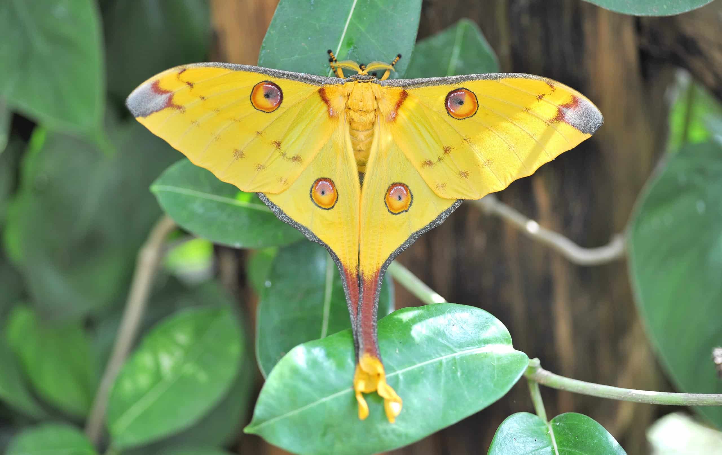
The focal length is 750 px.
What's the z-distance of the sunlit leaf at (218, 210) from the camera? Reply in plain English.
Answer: From the viewpoint of this photo, the sunlit leaf at (218, 210) is 266 millimetres away.
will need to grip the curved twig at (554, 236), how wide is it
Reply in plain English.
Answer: The physical width of the curved twig at (554, 236) comes out to 6 millimetres.
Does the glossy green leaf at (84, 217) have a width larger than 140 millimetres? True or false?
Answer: False.
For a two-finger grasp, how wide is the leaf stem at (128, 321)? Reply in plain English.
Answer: In reality, the leaf stem at (128, 321) is 8 millimetres wide.
